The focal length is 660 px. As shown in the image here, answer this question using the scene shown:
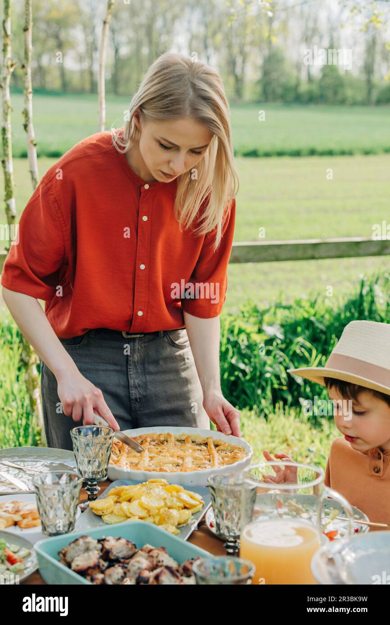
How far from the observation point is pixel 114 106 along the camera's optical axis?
16.3 meters

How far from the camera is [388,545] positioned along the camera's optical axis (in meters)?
1.17

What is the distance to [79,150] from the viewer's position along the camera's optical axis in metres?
2.09

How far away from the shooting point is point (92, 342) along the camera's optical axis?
215 centimetres

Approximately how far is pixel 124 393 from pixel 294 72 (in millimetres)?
17750

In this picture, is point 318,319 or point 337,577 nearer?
point 337,577

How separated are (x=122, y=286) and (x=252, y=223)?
1069 centimetres

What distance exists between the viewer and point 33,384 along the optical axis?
3.54 meters

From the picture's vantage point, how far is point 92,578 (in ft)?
3.58

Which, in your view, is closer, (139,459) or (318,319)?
(139,459)

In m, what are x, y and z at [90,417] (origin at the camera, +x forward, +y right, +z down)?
(1.72, -0.27, 0.27)

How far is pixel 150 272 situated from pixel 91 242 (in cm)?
21

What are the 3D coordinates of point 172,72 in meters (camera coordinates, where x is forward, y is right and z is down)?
(1.92, -0.06, -0.70)

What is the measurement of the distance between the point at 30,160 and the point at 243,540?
290 centimetres

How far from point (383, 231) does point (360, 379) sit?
29.9ft

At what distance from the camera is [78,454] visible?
1.55 metres

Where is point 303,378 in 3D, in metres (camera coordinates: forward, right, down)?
(4.46, 0.73, 0.45)

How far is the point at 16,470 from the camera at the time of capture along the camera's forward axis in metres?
1.74

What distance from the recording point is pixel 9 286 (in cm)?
200
